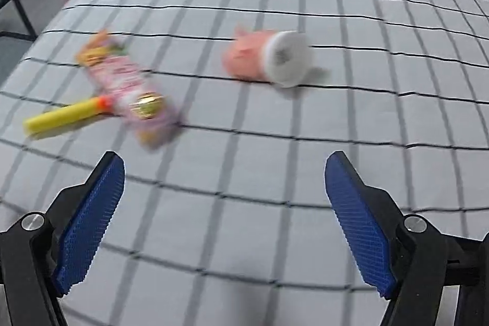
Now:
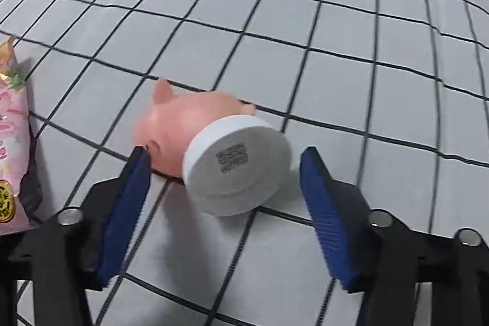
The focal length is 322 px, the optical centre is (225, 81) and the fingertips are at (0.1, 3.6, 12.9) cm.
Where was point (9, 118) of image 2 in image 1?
[130, 68]
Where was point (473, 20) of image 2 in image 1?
out of view
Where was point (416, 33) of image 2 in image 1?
out of view
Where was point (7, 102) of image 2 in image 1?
[122, 61]
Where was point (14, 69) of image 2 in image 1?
[114, 46]
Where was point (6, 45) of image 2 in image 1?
[100, 33]
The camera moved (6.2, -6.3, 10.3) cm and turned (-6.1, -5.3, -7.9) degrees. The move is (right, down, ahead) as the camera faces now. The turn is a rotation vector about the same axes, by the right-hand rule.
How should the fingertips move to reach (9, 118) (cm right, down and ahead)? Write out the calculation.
Same point in image 1: (130, 68)
Lens distortion: too large to triangulate
Estimated depth ≈ 13.7 cm
Right of the camera ≈ -11.0 cm
Down from the camera ≈ 1.9 cm
From the fingertips = (right, down, depth) − fingertips = (-11.0, 1.9, 13.7) − (0.1, 3.6, 12.9) = (-11.1, -1.7, 0.8) cm
Would closing now pinch that exact spot? no
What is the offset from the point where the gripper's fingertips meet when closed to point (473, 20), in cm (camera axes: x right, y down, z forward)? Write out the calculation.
Same point in image 1: out of view, so can't triangulate
Estimated depth ≈ 18.2 cm
Right of the camera ≈ 18.3 cm
Down from the camera ≈ -4.5 cm
From the fingertips = (right, down, depth) − fingertips = (18.3, -4.5, 18.2) − (0.1, 3.6, 12.9) = (18.2, -8.1, 5.3) cm
Would closing now pinch that exact spot? no
